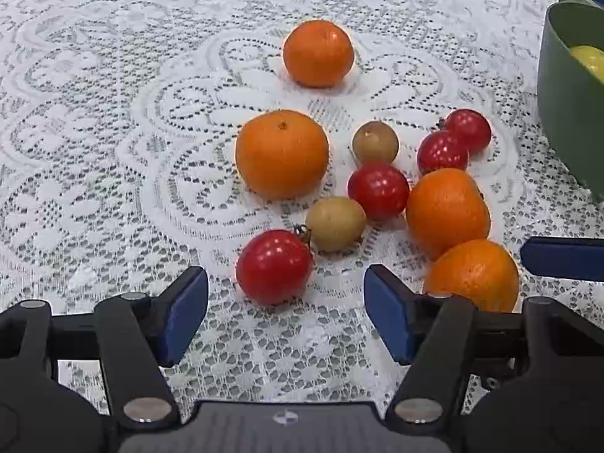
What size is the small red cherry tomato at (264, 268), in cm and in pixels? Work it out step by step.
Actual span ~ 3.4 cm
Edge pixels: (234, 273), (314, 261)
Apparent span = sqrt((314 - 234)**2 + (273 - 261)**2) = 81 px
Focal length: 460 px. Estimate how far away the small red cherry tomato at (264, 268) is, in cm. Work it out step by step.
Distance = focal length * actual span / apparent span = 460 * 3.4 / 81 = 19.3 cm
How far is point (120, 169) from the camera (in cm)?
24.8
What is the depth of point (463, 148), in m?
0.25
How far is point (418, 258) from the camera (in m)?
0.22
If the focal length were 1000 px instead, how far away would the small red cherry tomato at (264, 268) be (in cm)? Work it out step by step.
Distance = focal length * actual span / apparent span = 1000 * 3.4 / 81 = 42.0 cm
